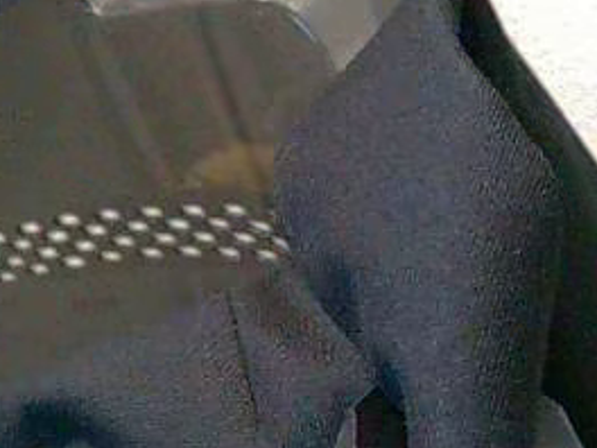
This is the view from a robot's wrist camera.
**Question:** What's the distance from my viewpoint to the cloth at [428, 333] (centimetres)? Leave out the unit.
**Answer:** 8.3

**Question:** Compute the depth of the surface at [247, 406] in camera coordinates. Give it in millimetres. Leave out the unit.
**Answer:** 113

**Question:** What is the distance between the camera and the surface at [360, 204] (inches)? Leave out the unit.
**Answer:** 4.1

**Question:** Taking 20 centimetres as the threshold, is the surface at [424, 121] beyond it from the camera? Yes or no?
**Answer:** No

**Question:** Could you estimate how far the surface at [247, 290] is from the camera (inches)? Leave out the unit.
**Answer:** 5.2

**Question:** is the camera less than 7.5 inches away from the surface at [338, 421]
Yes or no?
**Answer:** Yes

